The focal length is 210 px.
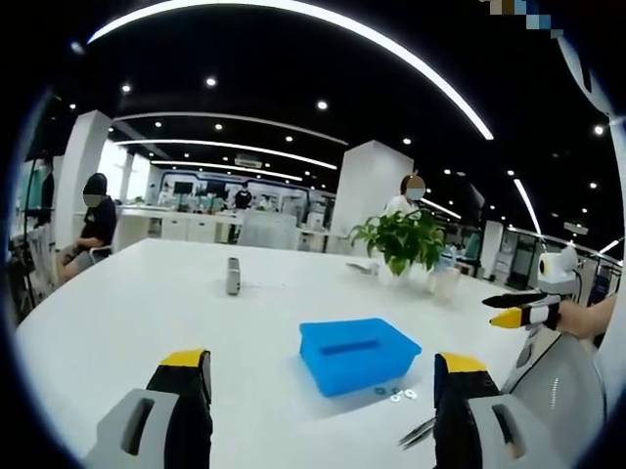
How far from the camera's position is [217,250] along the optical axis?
2.898 ft

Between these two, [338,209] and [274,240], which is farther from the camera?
[338,209]

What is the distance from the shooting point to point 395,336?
331 millimetres

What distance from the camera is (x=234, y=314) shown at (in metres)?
0.39

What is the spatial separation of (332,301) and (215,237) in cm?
228.3

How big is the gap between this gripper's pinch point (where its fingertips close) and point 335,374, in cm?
13.1

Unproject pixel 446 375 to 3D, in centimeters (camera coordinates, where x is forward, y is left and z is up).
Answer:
(7.4, -6.0, -6.0)

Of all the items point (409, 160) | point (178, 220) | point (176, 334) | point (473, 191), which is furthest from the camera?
point (409, 160)

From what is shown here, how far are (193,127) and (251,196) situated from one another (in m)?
2.32

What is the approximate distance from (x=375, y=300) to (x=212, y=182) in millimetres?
5360

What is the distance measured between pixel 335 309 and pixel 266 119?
12.474 ft

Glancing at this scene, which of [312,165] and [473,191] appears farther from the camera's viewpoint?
[312,165]

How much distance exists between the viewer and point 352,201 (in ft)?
11.13

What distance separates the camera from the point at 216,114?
273.6cm

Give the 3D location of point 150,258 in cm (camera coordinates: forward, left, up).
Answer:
(56.0, 63.9, -1.6)

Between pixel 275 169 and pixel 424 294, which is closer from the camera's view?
pixel 424 294

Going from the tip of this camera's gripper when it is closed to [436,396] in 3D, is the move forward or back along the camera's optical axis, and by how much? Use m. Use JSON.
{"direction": "back", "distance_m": 0.041}

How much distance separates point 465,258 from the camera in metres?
1.49

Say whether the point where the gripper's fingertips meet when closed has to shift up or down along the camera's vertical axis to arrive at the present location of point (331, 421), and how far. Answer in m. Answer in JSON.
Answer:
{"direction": "down", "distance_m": 0.140}

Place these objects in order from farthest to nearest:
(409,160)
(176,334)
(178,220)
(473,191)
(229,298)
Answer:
(409,160) > (178,220) > (473,191) > (229,298) > (176,334)

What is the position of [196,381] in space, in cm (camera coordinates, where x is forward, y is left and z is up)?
(6.4, 5.5, -5.5)

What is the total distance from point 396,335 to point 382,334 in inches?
1.32

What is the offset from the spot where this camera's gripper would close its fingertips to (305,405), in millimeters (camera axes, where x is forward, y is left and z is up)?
(89, 25, -130)

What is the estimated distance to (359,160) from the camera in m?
3.36

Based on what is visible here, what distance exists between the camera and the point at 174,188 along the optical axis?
4.09m

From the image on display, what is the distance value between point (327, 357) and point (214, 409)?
201 mm

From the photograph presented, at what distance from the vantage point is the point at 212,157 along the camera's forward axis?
14.683ft
